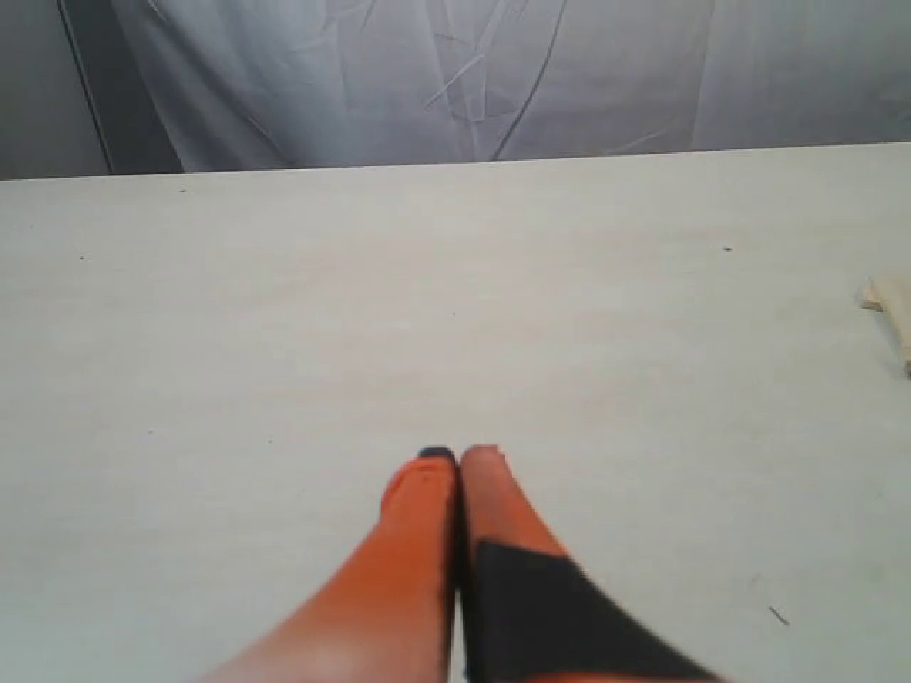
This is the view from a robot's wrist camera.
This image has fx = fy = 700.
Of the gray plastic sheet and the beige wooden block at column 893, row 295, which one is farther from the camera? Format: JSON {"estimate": "gray plastic sheet"}
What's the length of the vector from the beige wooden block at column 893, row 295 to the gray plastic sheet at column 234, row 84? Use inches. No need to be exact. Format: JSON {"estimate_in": 28}
